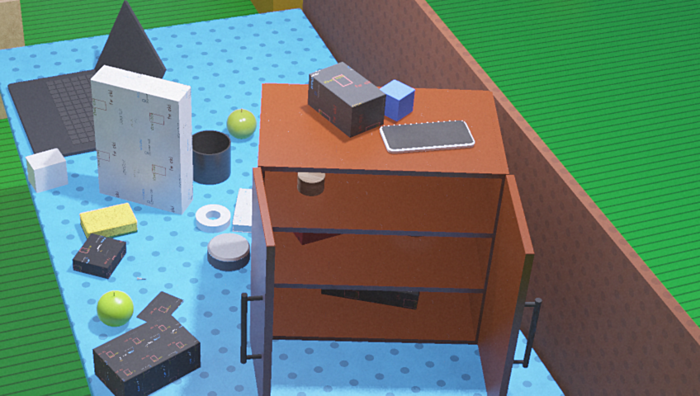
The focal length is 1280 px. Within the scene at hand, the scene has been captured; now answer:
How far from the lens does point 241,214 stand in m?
2.62

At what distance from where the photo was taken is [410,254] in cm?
236.8

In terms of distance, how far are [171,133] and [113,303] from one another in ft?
1.24

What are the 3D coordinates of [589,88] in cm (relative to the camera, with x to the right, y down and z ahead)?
(84.9, -38.7, 452.3)

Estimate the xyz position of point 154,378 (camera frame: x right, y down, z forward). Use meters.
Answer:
(-0.341, 0.315, 2.229)

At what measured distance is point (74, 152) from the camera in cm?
277.5

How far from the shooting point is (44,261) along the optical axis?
11.907 ft

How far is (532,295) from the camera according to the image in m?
2.38

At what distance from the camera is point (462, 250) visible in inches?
93.95

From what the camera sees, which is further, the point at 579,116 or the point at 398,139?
the point at 579,116

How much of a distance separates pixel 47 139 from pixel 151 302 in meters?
0.57

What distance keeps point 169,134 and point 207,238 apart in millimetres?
228

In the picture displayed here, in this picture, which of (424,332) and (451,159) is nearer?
(451,159)

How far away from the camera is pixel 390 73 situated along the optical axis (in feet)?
9.37

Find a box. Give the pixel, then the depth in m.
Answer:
(147, 357), 2.225 m

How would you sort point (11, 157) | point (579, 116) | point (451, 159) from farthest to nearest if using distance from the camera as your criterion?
point (579, 116) → point (11, 157) → point (451, 159)

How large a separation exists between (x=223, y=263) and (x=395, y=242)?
0.35 meters

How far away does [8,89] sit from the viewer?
2.96m
